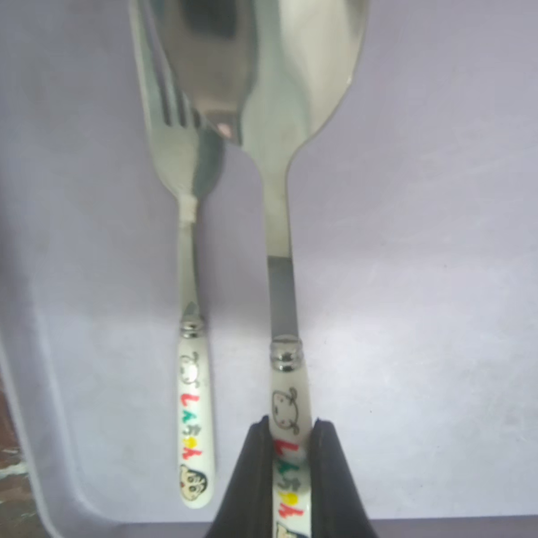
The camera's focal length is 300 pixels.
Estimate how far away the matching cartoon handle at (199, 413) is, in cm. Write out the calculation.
Real span ≈ 1.3 cm
Opposite edges: (178, 414), (212, 413)
Span in the image = √((212 - 178)² + (414 - 413)²) = 34 px
Distance from the camera = focal length × real span / span in the image = 300 × 1.3 / 34 = 11.5 cm
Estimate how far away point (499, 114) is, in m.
0.10
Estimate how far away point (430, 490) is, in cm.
14.9
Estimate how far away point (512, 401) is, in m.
0.14
